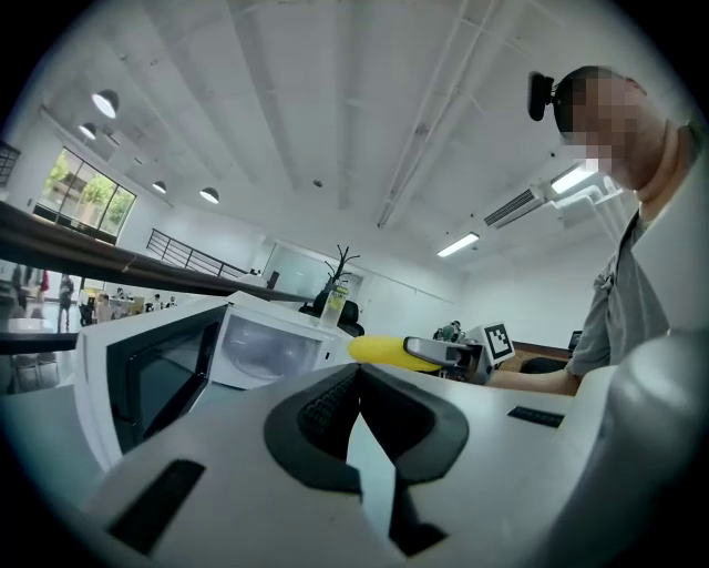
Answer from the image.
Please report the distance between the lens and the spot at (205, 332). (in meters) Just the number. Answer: 0.29
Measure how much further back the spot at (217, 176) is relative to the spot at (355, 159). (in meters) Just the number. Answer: 1.09
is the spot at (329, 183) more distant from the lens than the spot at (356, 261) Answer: No.
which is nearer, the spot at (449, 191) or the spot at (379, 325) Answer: spot at (449, 191)
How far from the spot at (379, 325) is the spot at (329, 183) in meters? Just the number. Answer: 3.64
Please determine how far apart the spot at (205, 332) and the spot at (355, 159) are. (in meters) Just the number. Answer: 3.26
